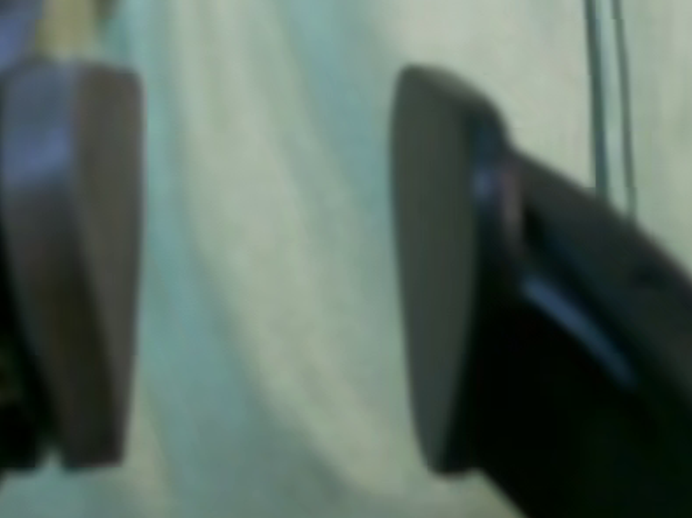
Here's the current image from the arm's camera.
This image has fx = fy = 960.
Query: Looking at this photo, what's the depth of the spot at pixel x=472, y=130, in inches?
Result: Its depth is about 3.6 in.
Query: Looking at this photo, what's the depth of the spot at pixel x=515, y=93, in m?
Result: It's about 0.234 m away.
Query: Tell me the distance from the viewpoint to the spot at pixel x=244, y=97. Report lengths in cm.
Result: Approximately 21.9 cm.
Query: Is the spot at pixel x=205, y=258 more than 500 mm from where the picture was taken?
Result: no
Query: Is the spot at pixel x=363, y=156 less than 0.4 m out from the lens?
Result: yes
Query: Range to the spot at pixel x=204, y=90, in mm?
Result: Close to 217 mm.
